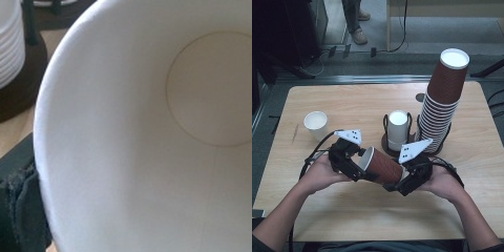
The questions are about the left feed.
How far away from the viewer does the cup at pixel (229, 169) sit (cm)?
I'd estimate 12.2 centimeters.

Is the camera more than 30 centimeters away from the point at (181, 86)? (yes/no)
No

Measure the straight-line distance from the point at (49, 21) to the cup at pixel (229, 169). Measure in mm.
I'd say 193 millimeters.

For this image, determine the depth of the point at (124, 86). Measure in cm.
9.6 centimeters.

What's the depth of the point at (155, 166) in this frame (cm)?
Roughly 11.6 centimeters from the viewpoint.

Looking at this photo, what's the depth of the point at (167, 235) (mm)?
94 millimeters, roughly.

